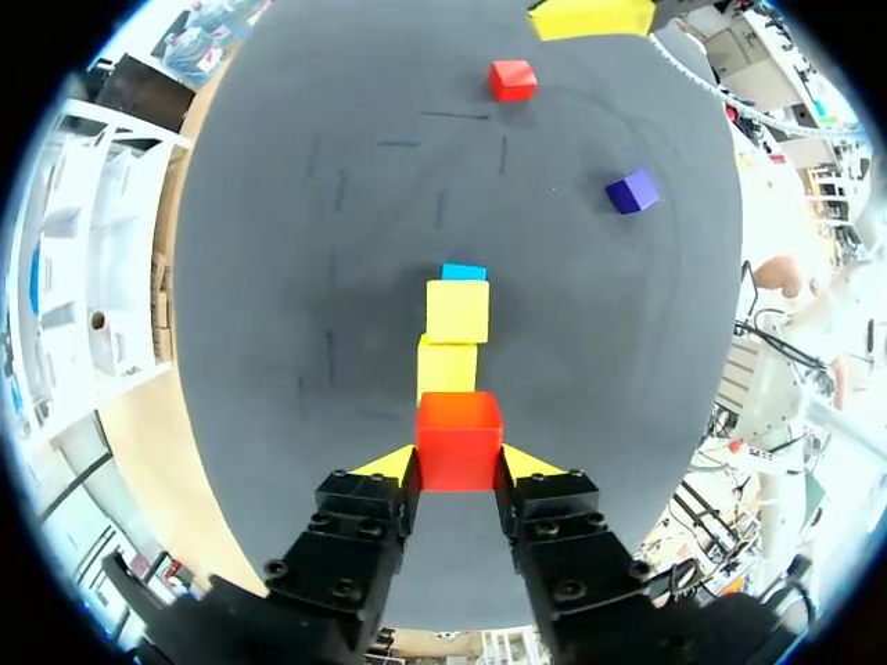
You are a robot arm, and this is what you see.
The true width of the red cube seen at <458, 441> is three centimetres.
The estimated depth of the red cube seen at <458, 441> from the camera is ten centimetres.
